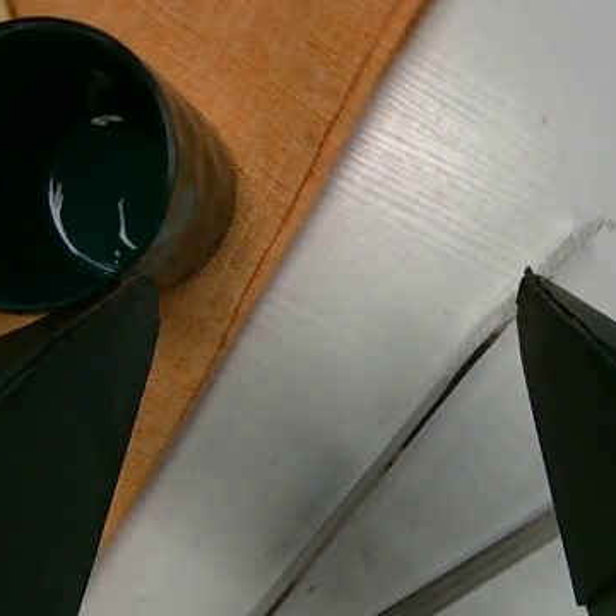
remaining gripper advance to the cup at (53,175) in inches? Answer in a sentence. The forward distance from the fingertips along the gripper's axis to the cup at (53,175) is 4.0in.
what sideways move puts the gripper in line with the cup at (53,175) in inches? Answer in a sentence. In the left-right direction, the cup at (53,175) is displaced from the claw by 4.8in left.
